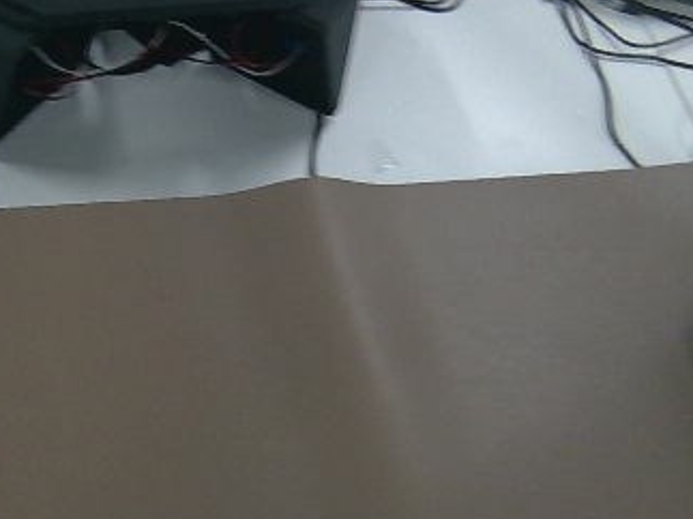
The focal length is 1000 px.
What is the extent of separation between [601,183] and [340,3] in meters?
0.20

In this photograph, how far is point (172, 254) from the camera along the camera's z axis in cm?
55.4

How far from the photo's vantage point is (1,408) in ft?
1.59

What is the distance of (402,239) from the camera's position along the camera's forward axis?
589 mm

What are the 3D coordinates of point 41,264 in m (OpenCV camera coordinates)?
(-0.167, 0.002, 0.534)

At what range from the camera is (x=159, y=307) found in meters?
0.53

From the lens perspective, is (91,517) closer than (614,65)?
Yes

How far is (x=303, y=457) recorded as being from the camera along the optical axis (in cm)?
50.1

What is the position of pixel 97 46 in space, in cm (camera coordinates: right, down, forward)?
(-19.0, -16.3, 75.8)

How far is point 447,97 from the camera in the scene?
811 millimetres

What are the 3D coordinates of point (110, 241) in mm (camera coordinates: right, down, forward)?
(-132, -11, 551)

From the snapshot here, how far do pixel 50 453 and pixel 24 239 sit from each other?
0.13 m

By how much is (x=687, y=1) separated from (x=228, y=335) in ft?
1.91

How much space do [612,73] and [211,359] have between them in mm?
480

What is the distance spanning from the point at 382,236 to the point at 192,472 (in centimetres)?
18.4

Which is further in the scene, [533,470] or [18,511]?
[533,470]

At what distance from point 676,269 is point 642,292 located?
0.099 ft

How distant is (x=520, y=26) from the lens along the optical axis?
871 millimetres

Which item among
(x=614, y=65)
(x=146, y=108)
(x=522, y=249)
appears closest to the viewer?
(x=522, y=249)

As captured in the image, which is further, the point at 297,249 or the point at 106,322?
the point at 297,249

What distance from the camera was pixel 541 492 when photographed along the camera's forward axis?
0.52 m

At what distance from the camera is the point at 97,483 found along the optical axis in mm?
472

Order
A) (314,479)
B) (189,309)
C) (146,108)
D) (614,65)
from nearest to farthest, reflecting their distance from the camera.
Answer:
(314,479) → (189,309) → (146,108) → (614,65)
